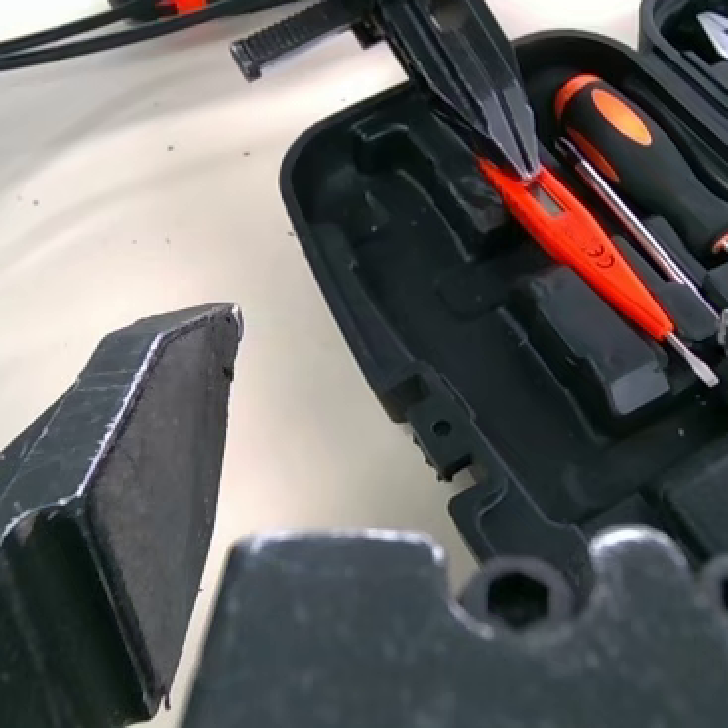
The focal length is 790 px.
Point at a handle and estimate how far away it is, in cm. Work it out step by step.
Location: (606, 123)
Endpoints: (621, 190), (671, 139)
Span in pixels = sqrt((671 - 621)**2 + (190 - 139)**2) = 71 px
Physical span ~ 2.4 cm
Distance = focal length * physical span / span in pixels = 790 * 2.4 / 71 = 26.7 cm
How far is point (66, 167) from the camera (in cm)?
30.1
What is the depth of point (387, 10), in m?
0.241
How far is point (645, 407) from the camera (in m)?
0.217
